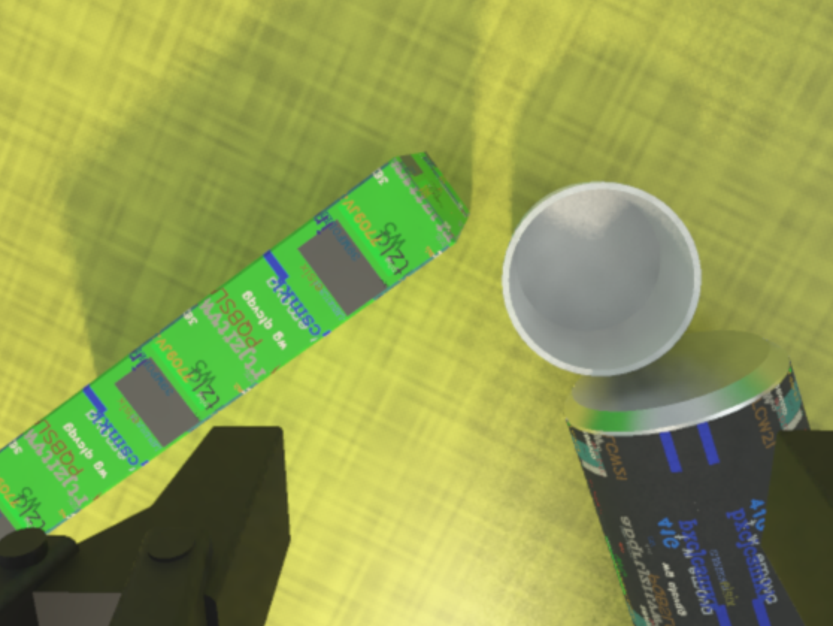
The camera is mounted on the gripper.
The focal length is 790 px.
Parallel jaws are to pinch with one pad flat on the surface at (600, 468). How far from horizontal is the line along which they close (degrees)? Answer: 33
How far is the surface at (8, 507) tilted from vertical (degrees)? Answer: 90
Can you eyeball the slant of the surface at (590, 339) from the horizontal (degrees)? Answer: 84
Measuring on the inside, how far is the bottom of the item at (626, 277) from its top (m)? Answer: 0.036
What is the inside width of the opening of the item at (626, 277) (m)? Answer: 0.052
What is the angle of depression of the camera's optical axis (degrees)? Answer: 76
